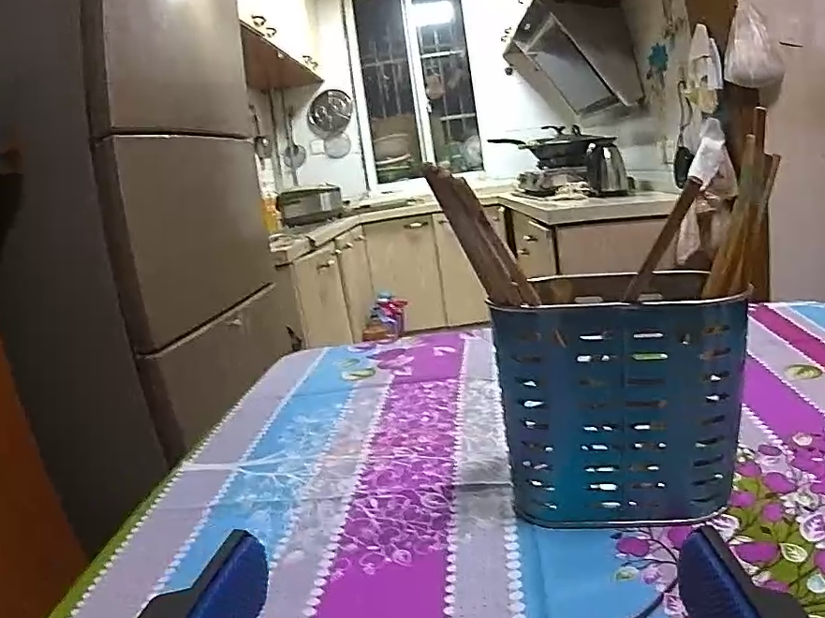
Q1. From this view, does the blue utensil holder seen at (620, 412) appear wider than 40cm? Write 1 for yes and 0 for no.
A1. 0

Q2. Horizontally speaking, does the blue utensil holder seen at (620, 412) need to move left or right to be in the middle of the image?
A2. Left

